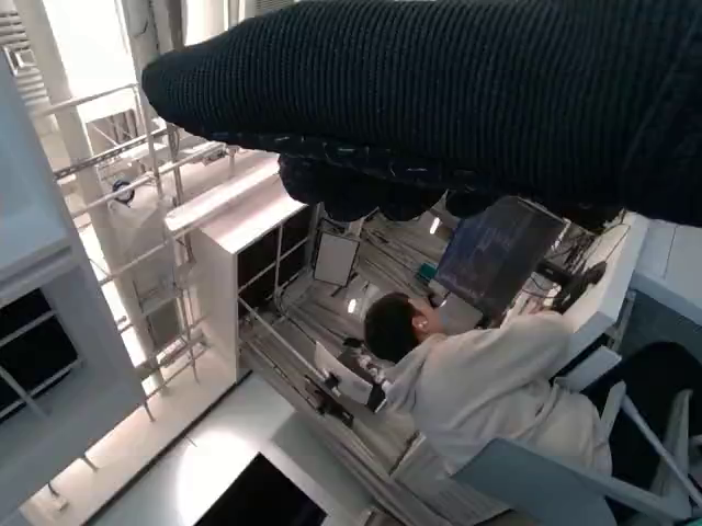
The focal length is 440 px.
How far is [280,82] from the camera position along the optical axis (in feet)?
0.244

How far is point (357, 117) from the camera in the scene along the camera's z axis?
0.070 metres

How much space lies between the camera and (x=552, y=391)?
3.407 ft

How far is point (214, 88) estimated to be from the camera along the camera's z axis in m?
0.081

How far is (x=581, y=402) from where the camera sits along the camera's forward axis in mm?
1020

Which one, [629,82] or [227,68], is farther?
[227,68]

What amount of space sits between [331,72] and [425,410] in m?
1.113

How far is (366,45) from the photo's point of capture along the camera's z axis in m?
0.066

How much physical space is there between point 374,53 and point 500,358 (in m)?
1.030

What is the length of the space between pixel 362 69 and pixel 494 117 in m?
0.021

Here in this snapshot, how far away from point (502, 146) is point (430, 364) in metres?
1.072

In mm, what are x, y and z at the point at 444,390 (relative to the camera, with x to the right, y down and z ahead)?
(226, 309, 1051)

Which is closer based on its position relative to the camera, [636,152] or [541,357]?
[636,152]

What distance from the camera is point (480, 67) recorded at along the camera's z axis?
60 millimetres

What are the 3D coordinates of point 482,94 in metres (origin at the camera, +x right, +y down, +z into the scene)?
(0.018, -0.023, 0.061)

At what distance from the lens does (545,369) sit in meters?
0.983

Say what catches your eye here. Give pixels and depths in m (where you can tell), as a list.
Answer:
- person (483, 373): 1.024 m
- chair (548, 482)
- glove (439, 87): 0.063 m

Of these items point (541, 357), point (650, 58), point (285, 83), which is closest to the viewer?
point (650, 58)
